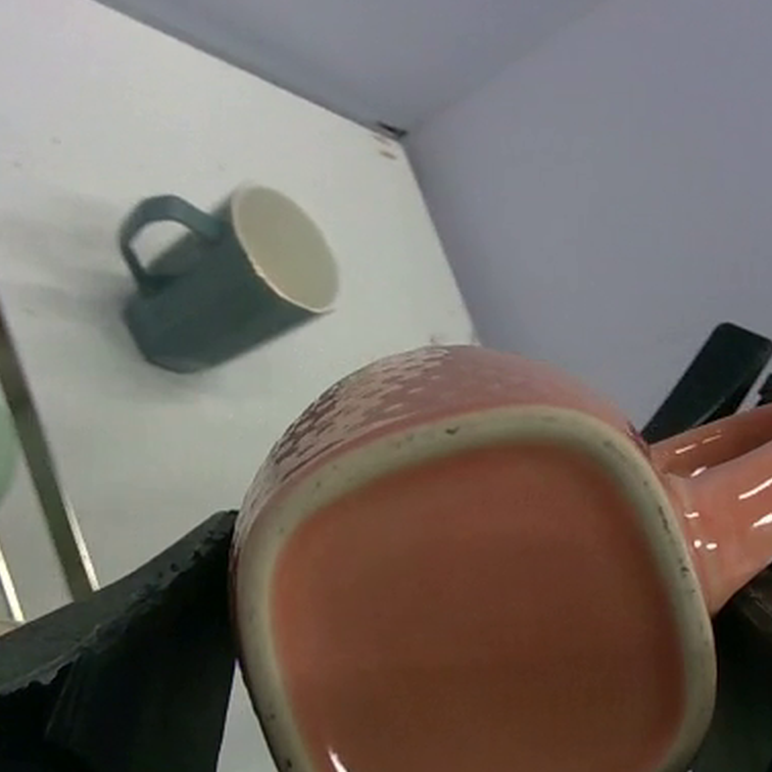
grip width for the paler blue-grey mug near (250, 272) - 11.3 cm
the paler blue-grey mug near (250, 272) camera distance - 41.7 cm
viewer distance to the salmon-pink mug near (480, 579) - 10.2 cm
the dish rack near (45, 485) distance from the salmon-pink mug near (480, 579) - 23.2 cm
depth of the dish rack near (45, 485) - 27.4 cm
